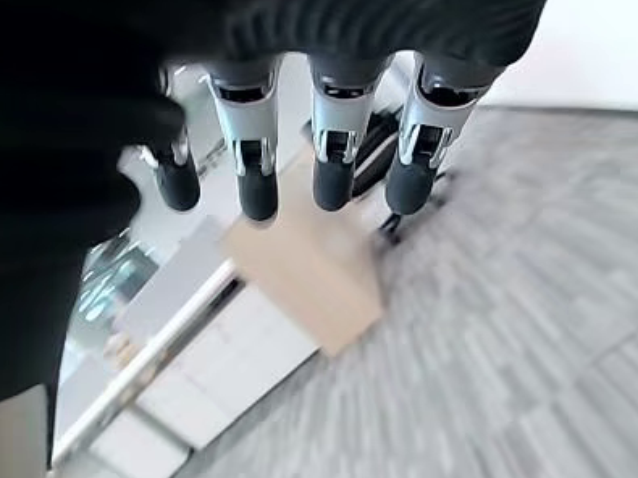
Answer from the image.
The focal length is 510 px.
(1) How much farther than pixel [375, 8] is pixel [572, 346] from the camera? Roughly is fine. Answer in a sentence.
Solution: Depth-wise, pixel [572, 346] exceeds pixel [375, 8] by 120 cm.
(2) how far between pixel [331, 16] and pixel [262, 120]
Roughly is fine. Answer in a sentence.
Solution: Pixel [262, 120] lies at a distance from pixel [331, 16] of about 8 cm.
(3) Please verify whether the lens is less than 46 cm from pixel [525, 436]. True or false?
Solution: false
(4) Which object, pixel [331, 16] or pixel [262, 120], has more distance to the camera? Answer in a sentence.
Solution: Checking pixel [331, 16] against pixel [262, 120], the farther from the camera turns out to be pixel [262, 120].
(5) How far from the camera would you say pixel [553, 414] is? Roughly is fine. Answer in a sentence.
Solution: Looking through the camera, pixel [553, 414] is about 114 cm away.
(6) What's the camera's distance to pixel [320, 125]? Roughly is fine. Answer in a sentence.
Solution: The distance between the lens and pixel [320, 125] is 18 cm.
